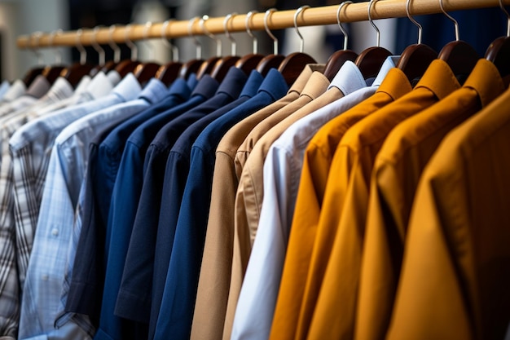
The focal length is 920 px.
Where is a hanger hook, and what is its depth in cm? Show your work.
Location: (296, 26)
Edges: (299, 7), (301, 52)
Size in pixels = sqrt((301 - 299)^2 + (52 - 7)^2) = 45 px
Physical size: about 7.8 cm
Distance from the camera = focal length * physical size / size in pixels = 920 * 7.8 / 45 = 159.5 cm
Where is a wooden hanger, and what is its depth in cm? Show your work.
Location: (296, 58)
Edges: (290, 85), (305, 5)
Size in pixels = sqrt((305 - 290)^2 + (85 - 5)^2) = 81 px
Physical size: about 14.1 cm
Distance from the camera = focal length * physical size / size in pixels = 920 * 14.1 / 81 = 160.1 cm
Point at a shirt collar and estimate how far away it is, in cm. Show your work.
Location: (485, 81)
Edges: (479, 59), (491, 100)
Size in pixels = sqrt((491 - 479)^2 + (100 - 59)^2) = 43 px
Physical size: about 5.9 cm
Distance from the camera = focal length * physical size / size in pixels = 920 * 5.9 / 43 = 126.2 cm
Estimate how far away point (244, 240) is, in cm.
130.9
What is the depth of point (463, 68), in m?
1.394
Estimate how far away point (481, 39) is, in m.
1.947
